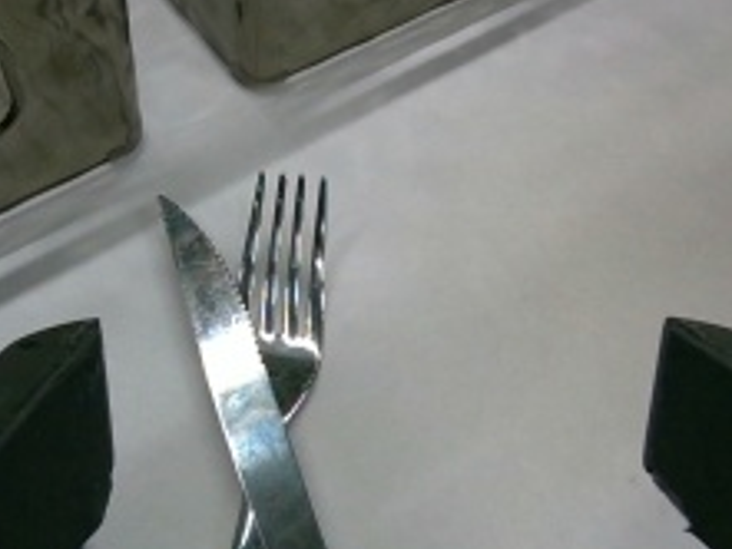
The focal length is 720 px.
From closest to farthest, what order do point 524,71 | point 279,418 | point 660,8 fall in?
point 279,418, point 524,71, point 660,8

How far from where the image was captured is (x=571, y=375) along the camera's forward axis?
0.649 ft

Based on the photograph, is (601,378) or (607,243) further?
(607,243)

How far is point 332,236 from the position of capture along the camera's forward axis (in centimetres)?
20.7

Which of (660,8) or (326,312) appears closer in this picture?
(326,312)

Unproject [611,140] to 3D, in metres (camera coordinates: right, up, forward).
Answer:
(0.080, 0.044, 0.244)

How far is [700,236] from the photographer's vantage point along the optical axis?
0.753 ft

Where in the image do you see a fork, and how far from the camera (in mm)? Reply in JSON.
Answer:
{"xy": [286, 286], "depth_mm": 197}

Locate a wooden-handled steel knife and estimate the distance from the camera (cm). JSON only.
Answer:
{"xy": [243, 408], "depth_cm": 17.1}

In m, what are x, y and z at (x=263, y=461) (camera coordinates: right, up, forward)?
(-0.024, -0.044, 0.165)

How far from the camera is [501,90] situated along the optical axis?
0.810ft

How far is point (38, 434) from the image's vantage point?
0.242 ft

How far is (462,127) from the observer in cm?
23.6

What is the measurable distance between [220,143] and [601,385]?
0.427 ft

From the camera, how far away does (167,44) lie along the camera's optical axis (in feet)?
0.77

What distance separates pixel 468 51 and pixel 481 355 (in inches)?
4.52

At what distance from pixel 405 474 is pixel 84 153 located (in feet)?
0.40

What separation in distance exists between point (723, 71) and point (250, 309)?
0.645 ft

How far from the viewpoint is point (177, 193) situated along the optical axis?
206 millimetres
